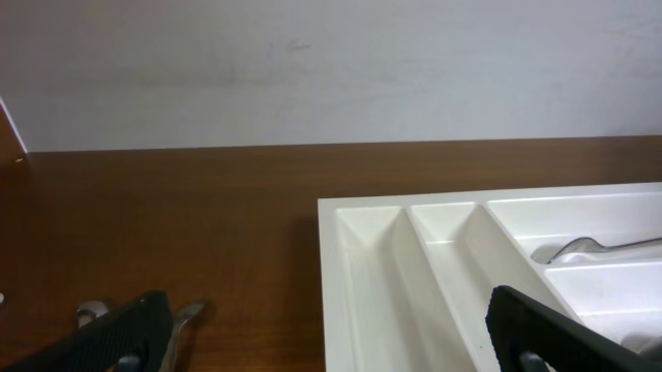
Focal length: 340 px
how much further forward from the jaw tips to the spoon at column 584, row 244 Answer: 22.5 centimetres
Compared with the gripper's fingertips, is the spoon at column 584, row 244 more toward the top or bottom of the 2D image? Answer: top
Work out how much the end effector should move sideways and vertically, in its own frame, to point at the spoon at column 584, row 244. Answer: right: 27.3 centimetres; down: 14.2 centimetres
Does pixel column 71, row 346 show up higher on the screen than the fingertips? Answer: no
